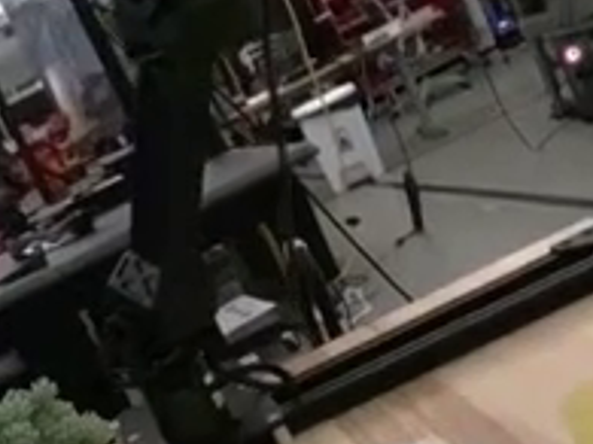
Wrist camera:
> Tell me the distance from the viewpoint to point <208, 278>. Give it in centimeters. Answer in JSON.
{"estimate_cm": 73.9}
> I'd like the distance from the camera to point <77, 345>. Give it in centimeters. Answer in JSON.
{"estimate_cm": 111.2}
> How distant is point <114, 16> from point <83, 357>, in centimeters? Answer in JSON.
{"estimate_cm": 58.5}
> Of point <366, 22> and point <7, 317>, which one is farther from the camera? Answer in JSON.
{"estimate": "point <366, 22>"}
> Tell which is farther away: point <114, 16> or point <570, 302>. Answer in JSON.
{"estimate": "point <570, 302>"}
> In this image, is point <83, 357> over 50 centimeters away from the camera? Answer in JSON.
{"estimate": true}
